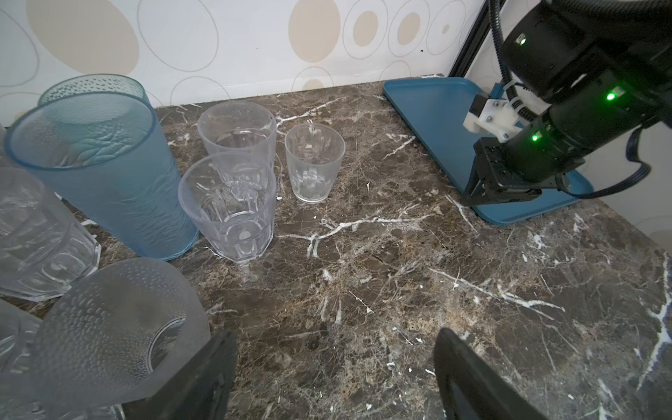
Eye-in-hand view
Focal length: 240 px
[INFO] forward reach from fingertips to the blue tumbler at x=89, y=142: 14.1 centimeters
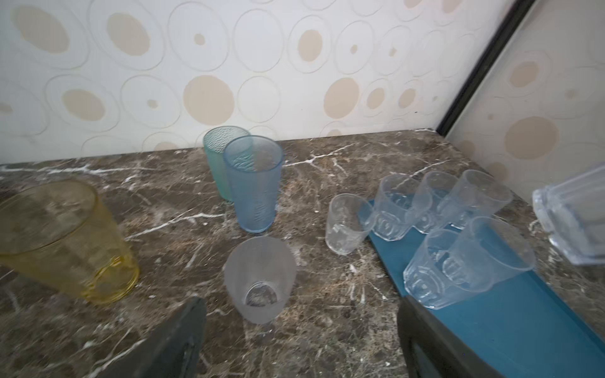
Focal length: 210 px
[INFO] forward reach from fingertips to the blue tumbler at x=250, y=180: 19.1 centimeters
